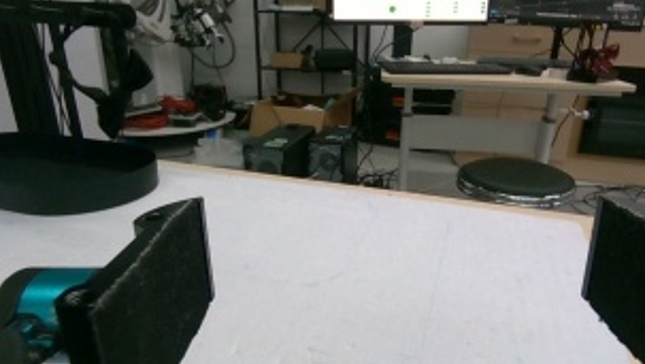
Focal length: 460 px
From the camera's viewpoint, the closer of point (294, 22) and point (469, 67) is point (469, 67).
Point (260, 13) and point (45, 245) differ in depth, and the closer of them is point (45, 245).
Along the camera's viewing axis, point (158, 77) is 3.14 metres out.
The camera is separated from point (414, 296) by 0.33 metres.
In this image, the depth of point (614, 3) is roughly 1.59 metres.
